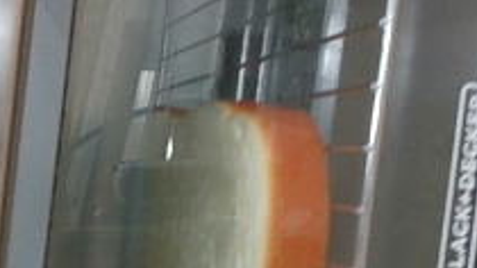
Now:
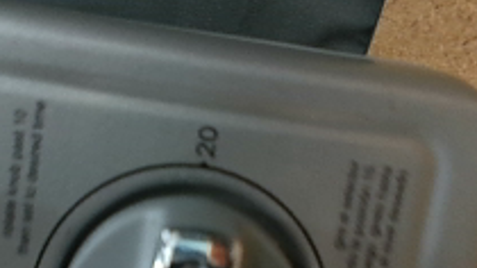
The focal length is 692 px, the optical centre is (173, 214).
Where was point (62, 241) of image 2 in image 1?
out of view
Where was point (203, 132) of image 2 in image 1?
out of view
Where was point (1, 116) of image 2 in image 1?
out of view
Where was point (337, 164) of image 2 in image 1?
out of view
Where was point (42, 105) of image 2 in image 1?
out of view
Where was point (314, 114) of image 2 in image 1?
out of view
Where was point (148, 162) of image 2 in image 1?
out of view
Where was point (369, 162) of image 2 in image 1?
out of view
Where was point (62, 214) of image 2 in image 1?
out of view
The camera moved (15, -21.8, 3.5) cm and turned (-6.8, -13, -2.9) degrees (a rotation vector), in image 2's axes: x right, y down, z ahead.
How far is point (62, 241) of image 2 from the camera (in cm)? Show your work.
Same point in image 1: out of view, so can't triangulate
Depth by eye: about 9.8 cm
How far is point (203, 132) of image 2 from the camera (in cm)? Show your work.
Same point in image 1: out of view, so can't triangulate
Depth by eye: about 9.5 cm
